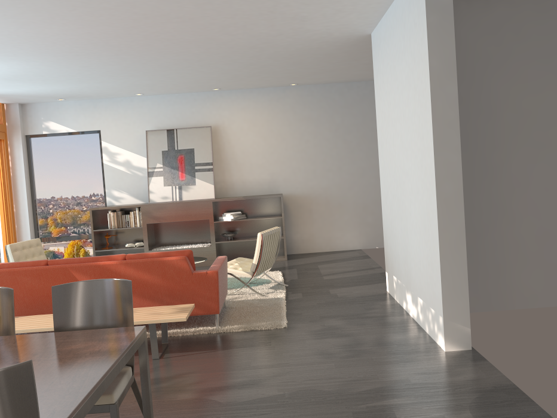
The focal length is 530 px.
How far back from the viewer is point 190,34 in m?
5.88

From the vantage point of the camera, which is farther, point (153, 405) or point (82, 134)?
point (82, 134)

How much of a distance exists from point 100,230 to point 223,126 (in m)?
2.88

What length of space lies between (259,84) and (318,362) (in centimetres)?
616

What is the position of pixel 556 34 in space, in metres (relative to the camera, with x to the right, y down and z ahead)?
(2.76, -1.73, 5.19)

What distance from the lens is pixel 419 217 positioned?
481 centimetres

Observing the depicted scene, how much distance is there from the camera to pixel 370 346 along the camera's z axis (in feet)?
15.0

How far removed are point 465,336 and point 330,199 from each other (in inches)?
229

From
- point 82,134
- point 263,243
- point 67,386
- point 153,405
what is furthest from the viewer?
point 82,134

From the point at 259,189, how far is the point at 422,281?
17.9 feet

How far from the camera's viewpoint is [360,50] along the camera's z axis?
7232 mm

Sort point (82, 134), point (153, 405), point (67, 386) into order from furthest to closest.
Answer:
point (82, 134)
point (153, 405)
point (67, 386)

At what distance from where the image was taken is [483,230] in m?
5.32

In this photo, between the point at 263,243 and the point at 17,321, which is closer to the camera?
the point at 17,321

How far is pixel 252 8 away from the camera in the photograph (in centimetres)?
509

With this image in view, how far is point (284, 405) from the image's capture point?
3559 millimetres

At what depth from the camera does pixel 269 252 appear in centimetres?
687

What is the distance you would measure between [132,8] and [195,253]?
5.20 meters

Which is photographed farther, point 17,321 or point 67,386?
point 17,321

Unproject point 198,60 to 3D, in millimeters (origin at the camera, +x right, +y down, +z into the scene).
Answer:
(-1087, -2020, 7190)

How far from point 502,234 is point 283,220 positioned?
4.56m

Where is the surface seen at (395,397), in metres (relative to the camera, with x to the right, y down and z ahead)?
(0.78, 1.25, 3.55)

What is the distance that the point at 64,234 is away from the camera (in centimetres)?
1007
